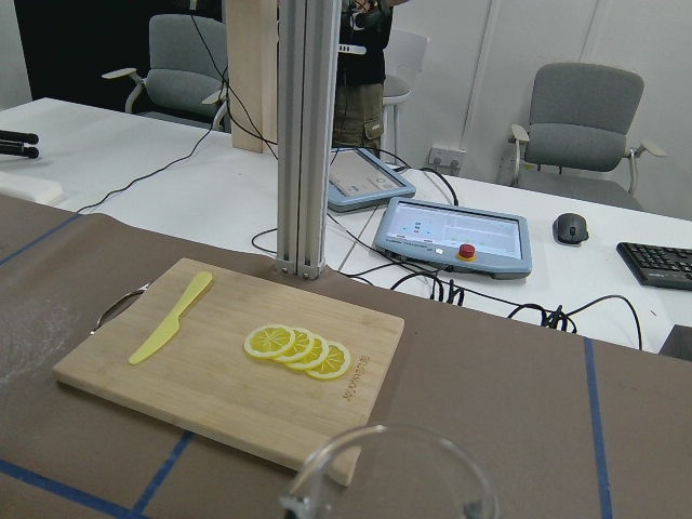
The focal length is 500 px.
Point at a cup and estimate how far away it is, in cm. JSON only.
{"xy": [393, 470], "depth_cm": 46.9}
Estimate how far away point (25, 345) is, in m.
0.577
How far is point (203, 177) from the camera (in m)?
1.212
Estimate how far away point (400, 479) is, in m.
0.462
